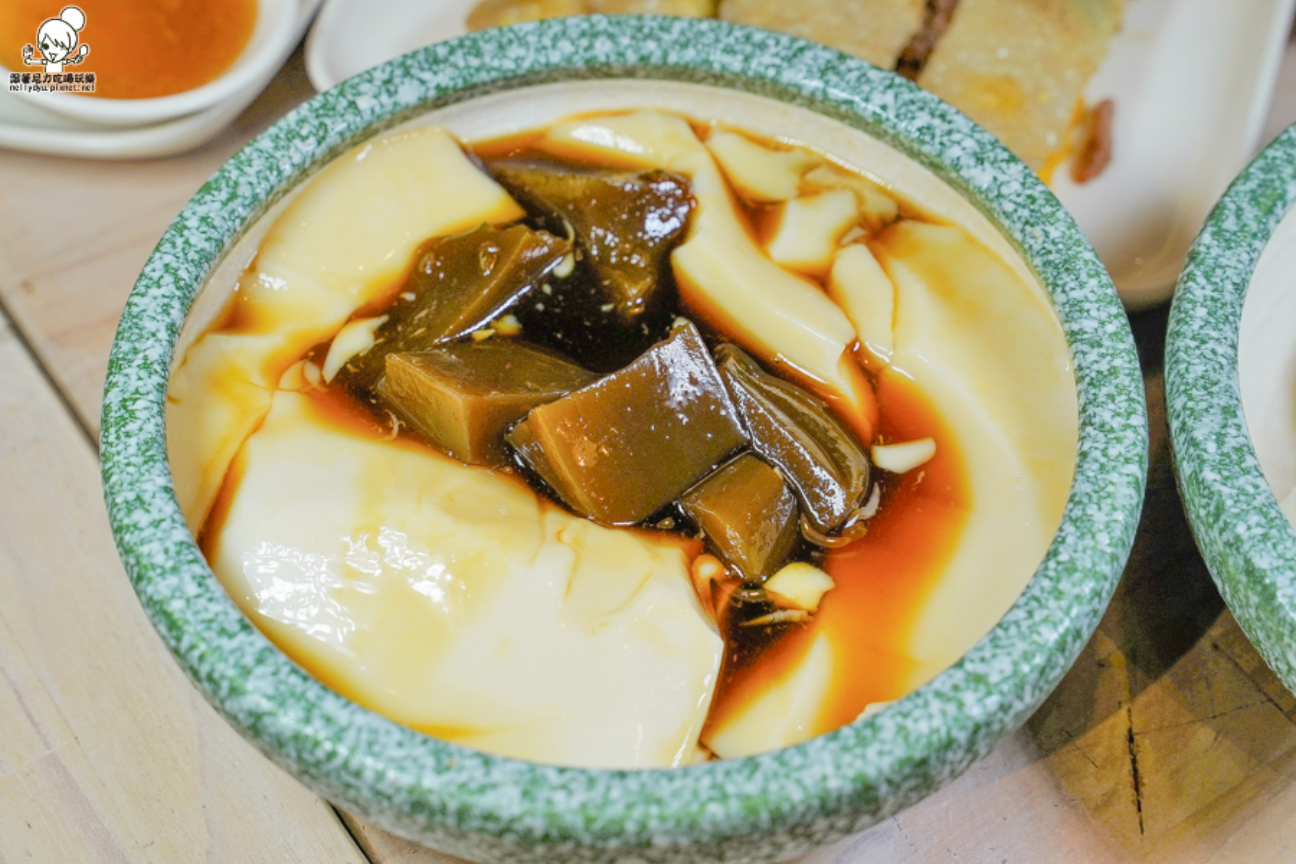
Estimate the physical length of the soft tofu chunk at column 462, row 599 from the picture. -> 68mm
